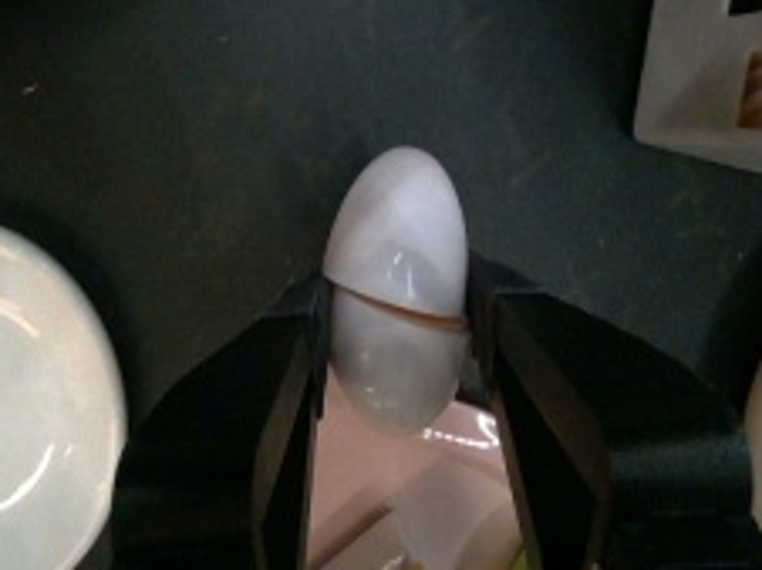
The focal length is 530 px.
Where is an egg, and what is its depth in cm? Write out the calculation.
Pixel: (396, 254)
Endpoints: (335, 291), (463, 291)
Size in the image = 463 − 335 = 128 px
Physical size ≈ 3.2 cm
Distance from the camera = focal length × physical size ÷ size in the image = 530 × 3.2 ÷ 128 = 13.2 cm
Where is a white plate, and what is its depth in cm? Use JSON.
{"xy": [32, 392], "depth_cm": 17.7}
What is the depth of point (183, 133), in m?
0.18
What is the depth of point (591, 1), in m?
0.20
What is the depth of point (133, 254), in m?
0.18
